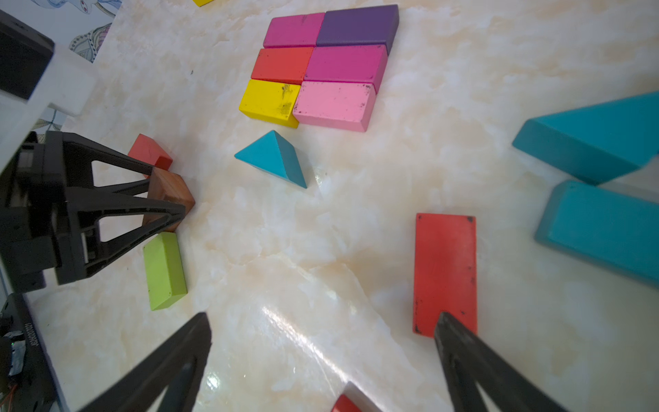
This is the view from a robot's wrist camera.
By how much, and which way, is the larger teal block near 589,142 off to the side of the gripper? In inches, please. 4.5 right
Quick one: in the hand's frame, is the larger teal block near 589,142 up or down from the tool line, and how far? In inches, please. 2.5 up
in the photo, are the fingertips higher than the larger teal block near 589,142 no
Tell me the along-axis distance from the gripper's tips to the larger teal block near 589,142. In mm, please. 37
